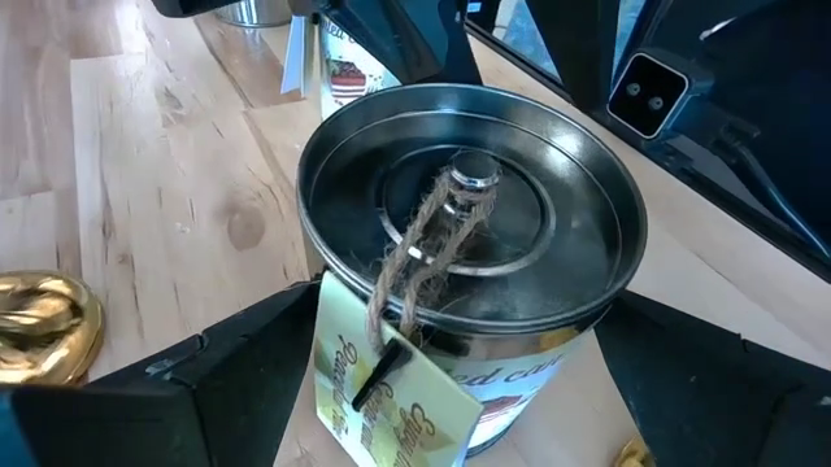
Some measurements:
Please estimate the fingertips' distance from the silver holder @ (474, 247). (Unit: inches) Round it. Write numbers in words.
One inch
